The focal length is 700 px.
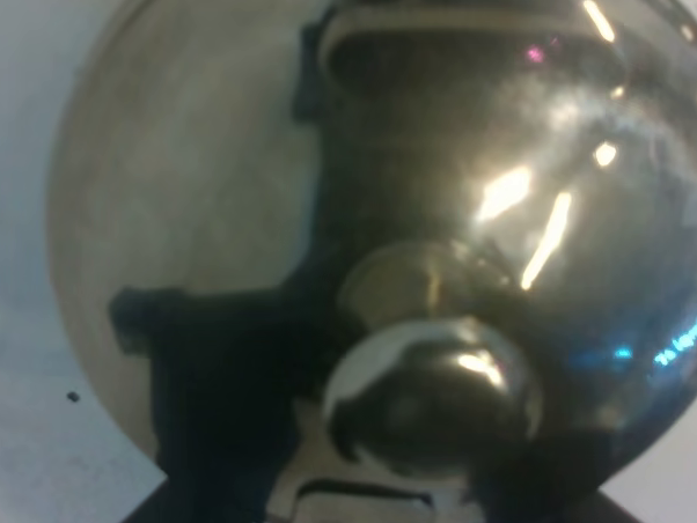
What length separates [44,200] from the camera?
0.175m

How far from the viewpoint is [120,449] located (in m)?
0.206

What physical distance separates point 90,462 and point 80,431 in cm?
1.1

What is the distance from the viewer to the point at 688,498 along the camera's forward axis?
22.1 cm

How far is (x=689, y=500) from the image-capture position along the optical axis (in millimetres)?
222

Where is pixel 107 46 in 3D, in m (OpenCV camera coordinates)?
(-0.054, -0.048, 0.161)

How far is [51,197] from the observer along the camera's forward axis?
0.170 meters

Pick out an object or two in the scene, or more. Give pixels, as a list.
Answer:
- lid knob [427,393]

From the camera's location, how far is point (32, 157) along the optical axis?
0.172m

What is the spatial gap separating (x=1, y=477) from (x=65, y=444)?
2.3 centimetres

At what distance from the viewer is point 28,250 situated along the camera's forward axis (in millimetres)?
182

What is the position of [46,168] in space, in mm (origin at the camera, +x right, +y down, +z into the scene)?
(-73, -23, 172)

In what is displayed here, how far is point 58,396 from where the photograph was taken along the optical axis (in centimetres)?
19.9
